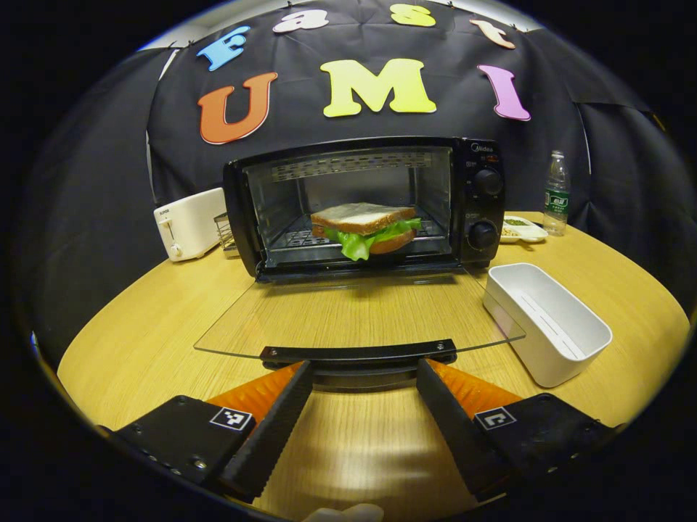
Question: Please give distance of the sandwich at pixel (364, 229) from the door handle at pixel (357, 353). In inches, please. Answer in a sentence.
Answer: The direct distance between the sandwich at pixel (364, 229) and the door handle at pixel (357, 353) works out to 5.3 inches.

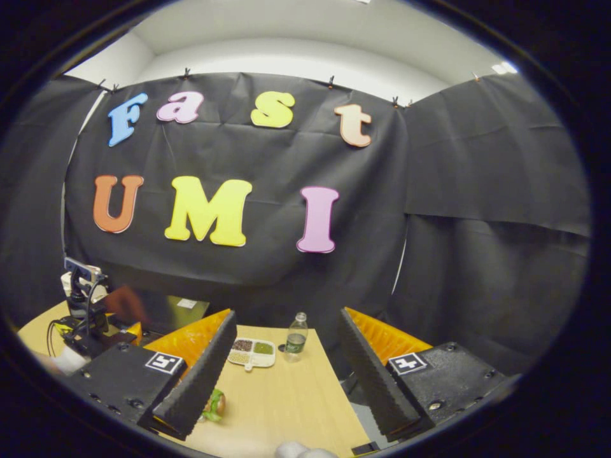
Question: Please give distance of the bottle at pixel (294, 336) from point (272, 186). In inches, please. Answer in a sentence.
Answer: The direct distance between the bottle at pixel (294, 336) and point (272, 186) works out to 24.0 inches.

